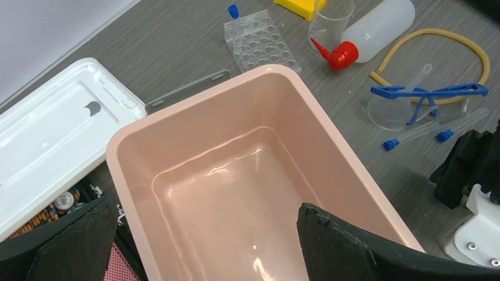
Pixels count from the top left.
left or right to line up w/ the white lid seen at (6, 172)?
For the white lid seen at (6, 172), it's left.
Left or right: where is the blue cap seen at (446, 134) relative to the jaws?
It's right for the blue cap seen at (446, 134).
